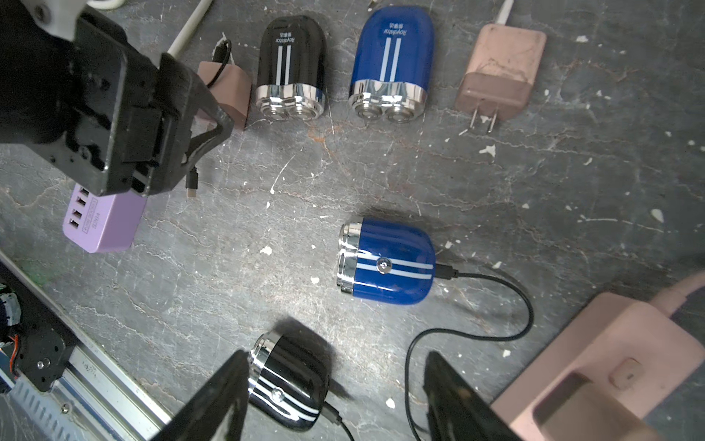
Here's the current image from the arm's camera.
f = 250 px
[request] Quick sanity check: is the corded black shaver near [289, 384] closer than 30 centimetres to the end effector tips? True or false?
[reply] True
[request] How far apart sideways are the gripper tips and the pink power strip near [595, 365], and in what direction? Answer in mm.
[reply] 159 millimetres right
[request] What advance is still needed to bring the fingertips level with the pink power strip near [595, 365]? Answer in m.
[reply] 0.039 metres
